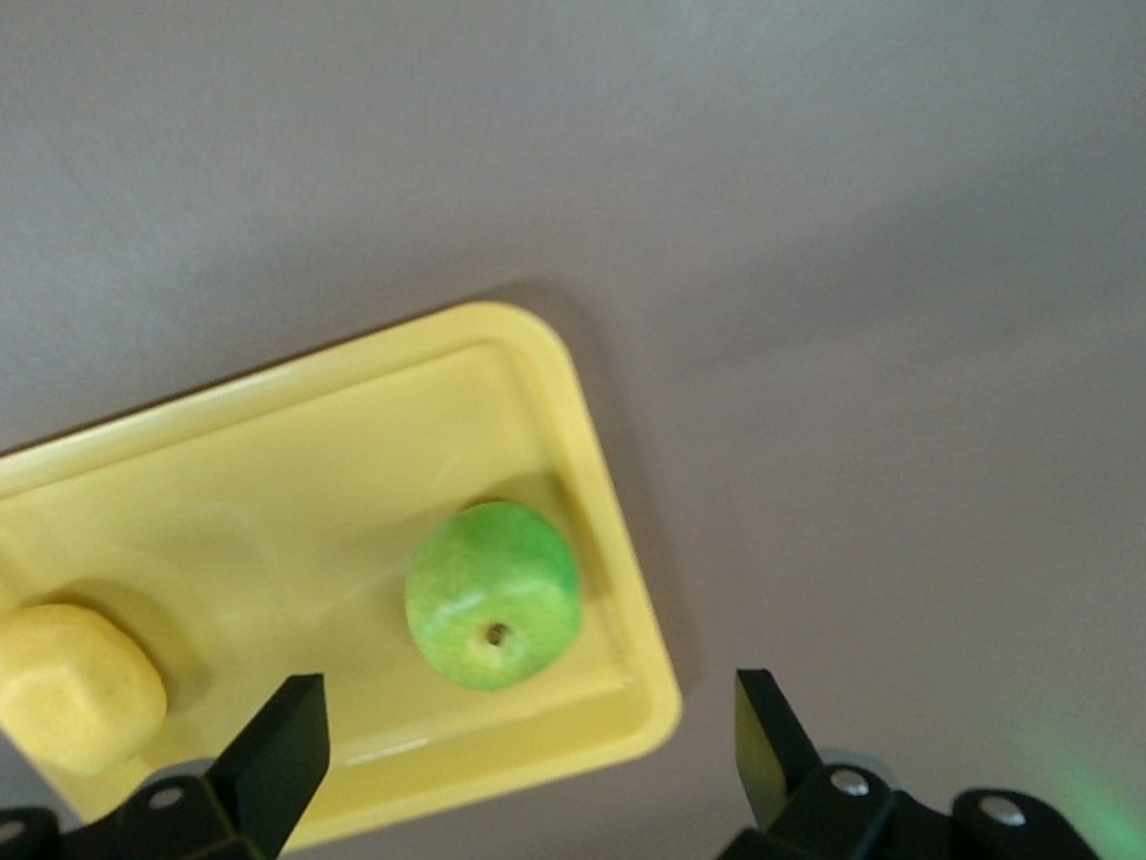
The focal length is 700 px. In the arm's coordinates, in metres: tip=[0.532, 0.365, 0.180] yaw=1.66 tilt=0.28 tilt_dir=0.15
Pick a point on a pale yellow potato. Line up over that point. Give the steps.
Pale yellow potato: pixel (81, 690)
Going straight down, the gripper lands at: (542, 419)
Error right in the image ≈ -0.214 m
Error up in the image ≈ -0.109 m
Image right, in the arm's axes = (cos(yaw), sin(yaw)) = (cos(1.66), sin(1.66)) = (-0.089, 0.996)
Image up, in the arm's axes = (-sin(yaw), cos(yaw)) = (-0.996, -0.089)
Move = error right × image right + error up × image up = -0.214 × (-0.089, 0.996) + (-0.109) × (-0.996, -0.089) = (0.128, -0.203) m
Goal = tip + move = (0.532, 0.365) + (0.128, -0.203) = (0.660, 0.162) m
Distance to move = √(0.128² + (-0.203)²) = 0.240 m
Lined up before moving (within 0.02 m)? 0.240 ≥ 0.02, so no
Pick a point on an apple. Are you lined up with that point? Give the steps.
Apple: pixel (491, 583)
Going straight down, the gripper lands at: (542, 419)
Error right in the image ≈ -0.021 m
Error up in the image ≈ -0.049 m
Image right, in the arm's axes = (cos(yaw), sin(yaw)) = (cos(1.66), sin(1.66)) = (-0.089, 0.996)
Image up, in the arm's axes = (-sin(yaw), cos(yaw)) = (-0.996, -0.089)
Move = error right × image right + error up × image up = -0.021 × (-0.089, 0.996) + (-0.049) × (-0.996, -0.089) = (0.051, -0.017) m
Goal = tip + move = (0.532, 0.365) + (0.051, -0.017) = (0.583, 0.348) m
Distance to move = √(0.051² + (-0.017)²) = 0.054 m
Lined up (within 0.02 m)? 0.054 ≥ 0.02, so no
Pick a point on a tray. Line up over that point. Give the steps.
Tray: pixel (240, 520)
Going straight down, the gripper lands at: (542, 419)
Error right in the image ≈ -0.149 m
Error up in the image ≈ -0.050 m
Image right, in the arm's axes = (cos(yaw), sin(yaw)) = (cos(1.66), sin(1.66)) = (-0.089, 0.996)
Image up, in the arm's axes = (-sin(yaw), cos(yaw)) = (-0.996, -0.089)
Move = error right × image right + error up × image up = -0.149 × (-0.089, 0.996) + (-0.050) × (-0.996, -0.089) = (0.063, -0.144) m
Goal = tip + move = (0.532, 0.365) + (0.063, -0.144) = (0.595, 0.221) m
Distance to move = √(0.063² + (-0.144)²) = 0.157 m
Lined up before moving (within 0.02 m)? 0.157 ≥ 0.02, so no
